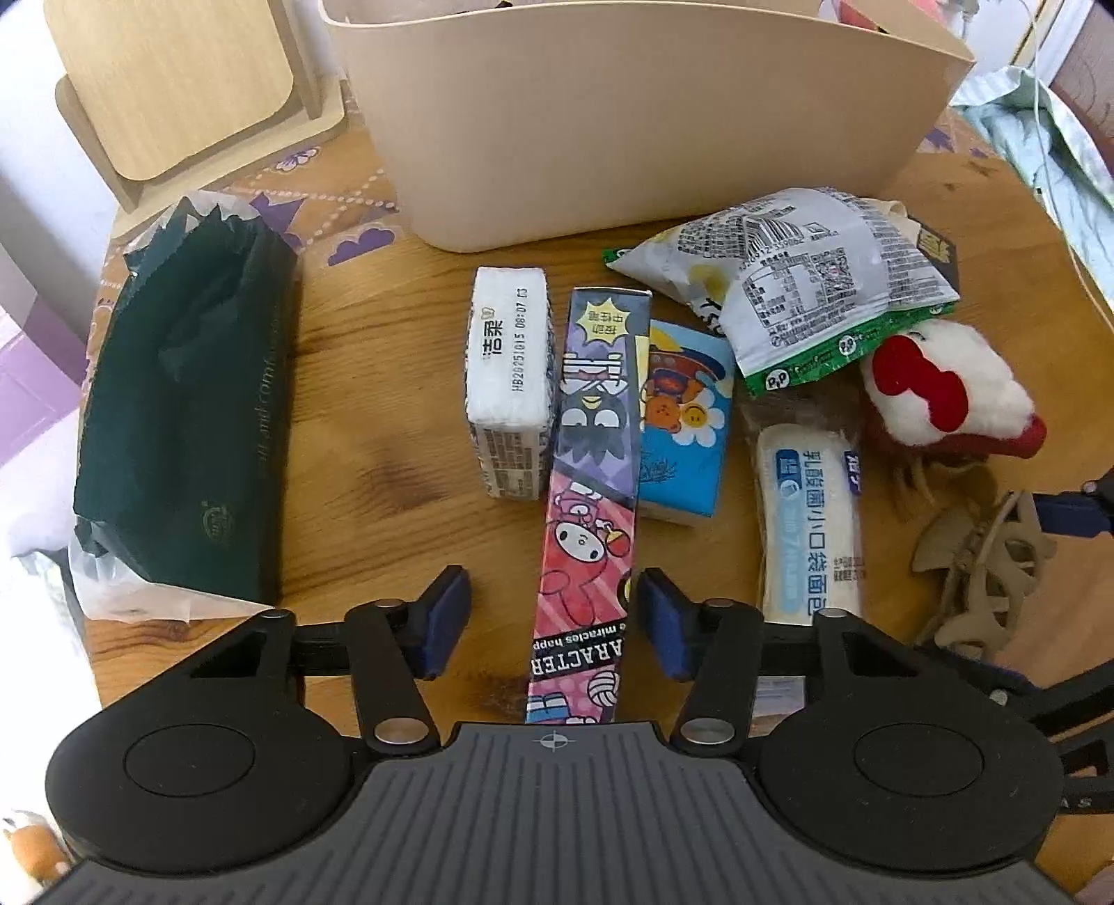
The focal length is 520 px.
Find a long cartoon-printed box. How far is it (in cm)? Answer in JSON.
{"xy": [592, 501], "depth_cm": 12.3}
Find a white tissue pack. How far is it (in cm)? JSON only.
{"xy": [505, 375], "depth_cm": 11.7}
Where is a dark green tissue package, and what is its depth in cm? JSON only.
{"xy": [188, 432], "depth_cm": 13.1}
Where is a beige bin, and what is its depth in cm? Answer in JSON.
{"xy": [626, 132], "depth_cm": 13.8}
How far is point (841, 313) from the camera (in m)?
0.120
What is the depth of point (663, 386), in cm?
14.8
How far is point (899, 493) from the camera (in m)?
0.166
